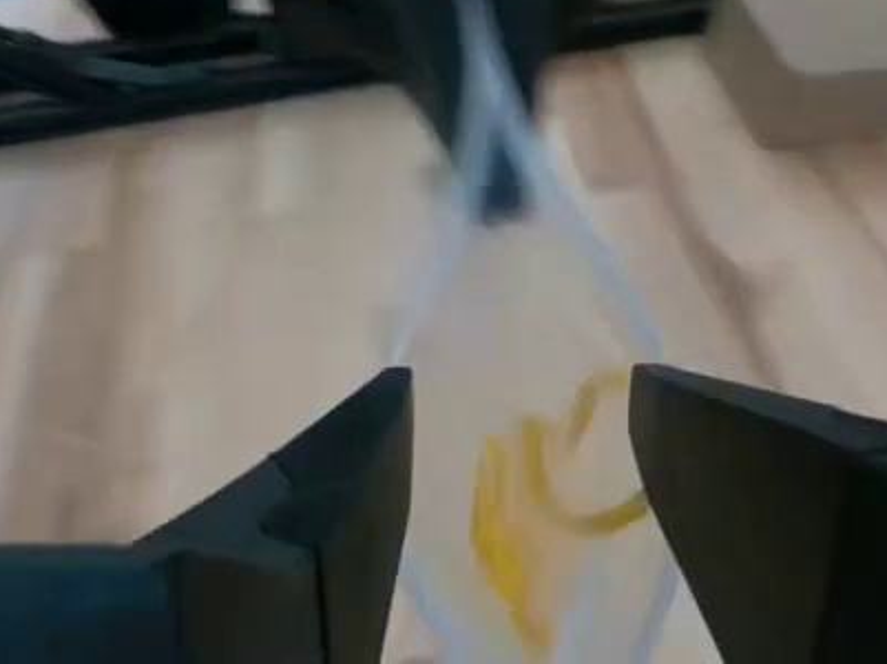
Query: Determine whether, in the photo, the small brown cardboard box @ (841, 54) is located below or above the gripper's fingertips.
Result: In the photo, the small brown cardboard box @ (841, 54) is above the gripper's fingertips.
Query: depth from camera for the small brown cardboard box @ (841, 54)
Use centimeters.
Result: Approximately 36.9 cm.
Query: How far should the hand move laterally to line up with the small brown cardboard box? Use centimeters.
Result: Maybe 18.9 cm to the right.
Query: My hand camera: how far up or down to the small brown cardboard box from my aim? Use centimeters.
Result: That's 3.0 cm up, gripper frame.
